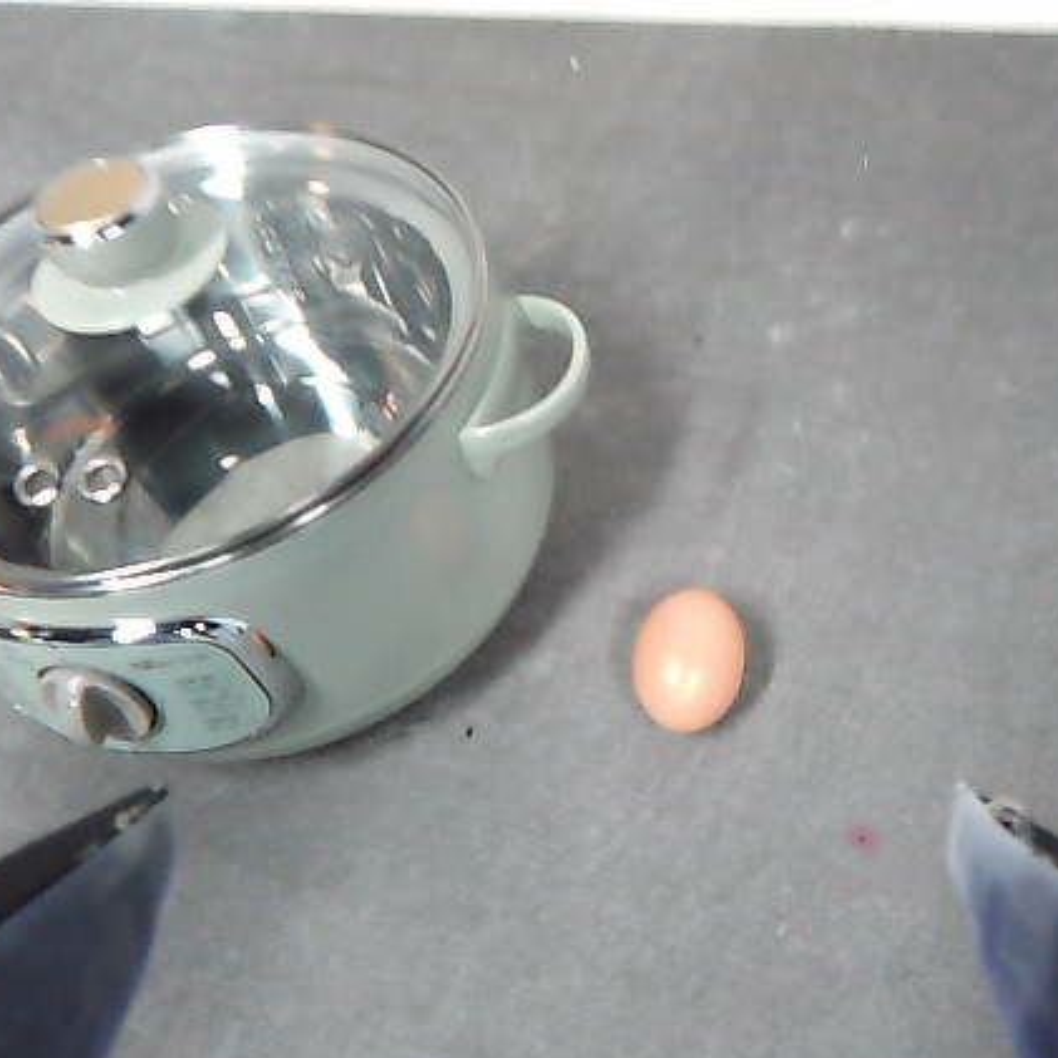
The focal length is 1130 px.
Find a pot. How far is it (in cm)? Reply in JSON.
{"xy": [242, 579], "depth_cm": 36.0}
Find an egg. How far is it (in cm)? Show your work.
Location: (689, 657)
Endpoints: (689, 589), (689, 732)
Span in the image = 732 − 589 = 143 px
Real span ≈ 5.5 cm
Depth = focal length × real span / span in the image = 1130 × 5.5 / 143 = 43.5 cm
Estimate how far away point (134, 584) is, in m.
0.353
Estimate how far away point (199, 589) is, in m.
0.357
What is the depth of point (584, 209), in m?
0.630
